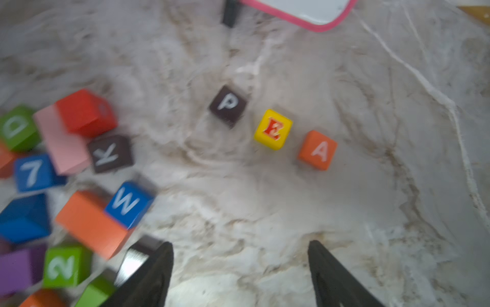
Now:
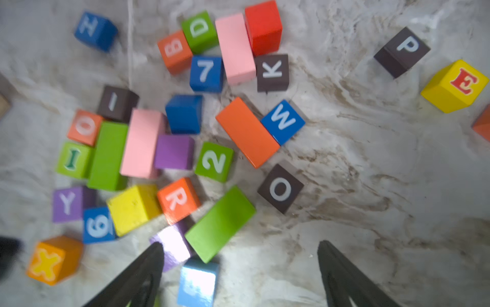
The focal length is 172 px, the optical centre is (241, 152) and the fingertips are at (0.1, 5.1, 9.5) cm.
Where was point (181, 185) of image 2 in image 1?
[32, 302]
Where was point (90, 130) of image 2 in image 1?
out of view
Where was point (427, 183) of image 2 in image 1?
[271, 215]
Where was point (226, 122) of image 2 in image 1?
[67, 223]
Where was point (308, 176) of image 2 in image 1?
[171, 242]
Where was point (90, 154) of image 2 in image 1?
out of view
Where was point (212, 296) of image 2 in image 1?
out of view
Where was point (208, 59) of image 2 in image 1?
[35, 159]
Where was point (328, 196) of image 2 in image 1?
[191, 255]
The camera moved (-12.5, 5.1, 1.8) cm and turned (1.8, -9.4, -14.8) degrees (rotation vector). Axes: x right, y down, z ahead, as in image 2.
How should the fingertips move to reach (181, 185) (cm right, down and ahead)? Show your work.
Match in image 1: (32, 302)
Lens distortion: small
Corrected for the turn = (32, 302) rotated by (-1.8, 9.4, 14.8) degrees = (62, 238)
Parallax in x = 62 - 181 = -119 px
Pixels from centre = 62 - 241 = -179 px
Depth = (focal length * move right - pixels from centre * move ahead) / parallax = (172 * (-12.5) - (-179) * 1.8) / (-119) = (-2150 - (-322.2)) / (-119) = -1827.8 / (-119) = 15.4 cm
Right of the camera ~ -5.3 cm
Down from the camera ~ 2.7 cm
From the fingertips = (right, down, depth) - fingertips = (-5.3, 2.7, 15.4) - (0.1, 5.1, 9.5) = (-5.4, -2.4, 5.9) cm
Between the fingers? no
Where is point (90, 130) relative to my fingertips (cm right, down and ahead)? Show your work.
Match in image 1: out of view, so can't triangulate
Depth ~ 16.7 cm
Right of the camera = (x - centre x) * depth / focal length = (90 - 241) * 16.7 / 172 = -14.7 cm
Down from the camera = (y - centre y) * depth / focal length = (130 - 152) * 16.7 / 172 = -2.1 cm
From the fingertips = (right, down, depth) - fingertips = (-14.7, -2.1, 16.7) - (0.1, 5.1, 9.5) = (-14.8, -7.2, 7.2) cm
Between the fingers? no
